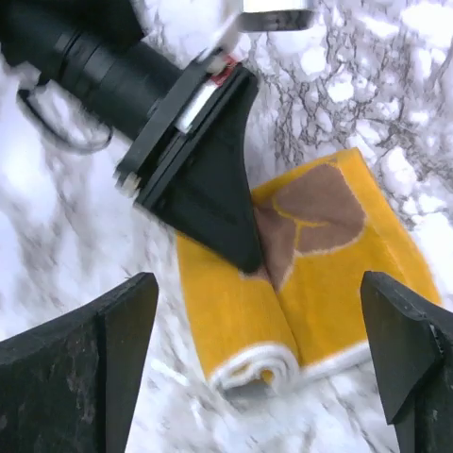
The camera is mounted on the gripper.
my fingertips and the towel @ x=276, y=323, less than 1.9 inches apart? Reply YES or NO. NO
